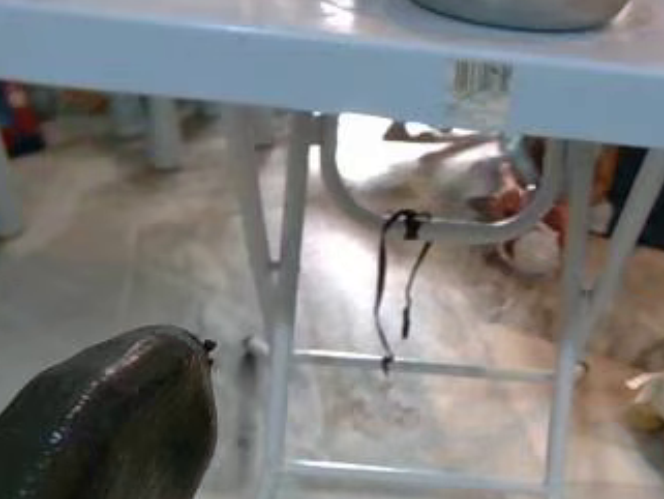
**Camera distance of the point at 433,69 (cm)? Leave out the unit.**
42.5

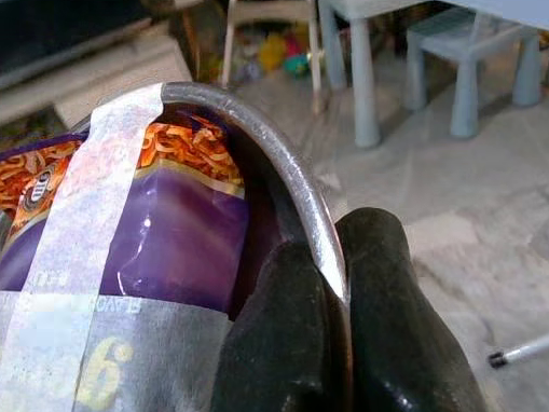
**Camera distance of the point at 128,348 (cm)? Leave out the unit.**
9.1

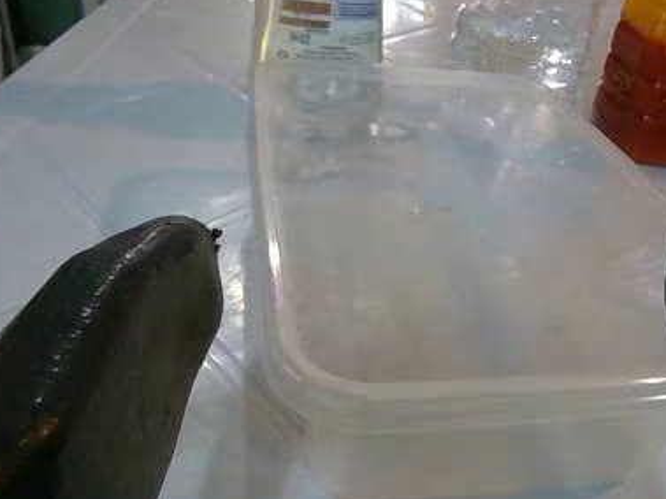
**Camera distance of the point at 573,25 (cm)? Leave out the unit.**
29.9

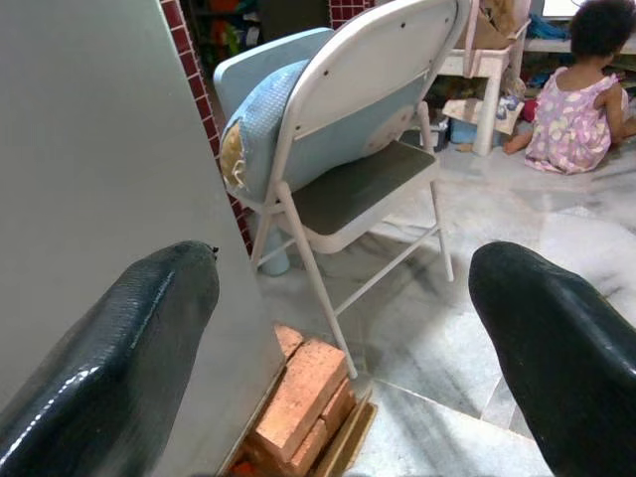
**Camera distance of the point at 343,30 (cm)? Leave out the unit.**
51.2

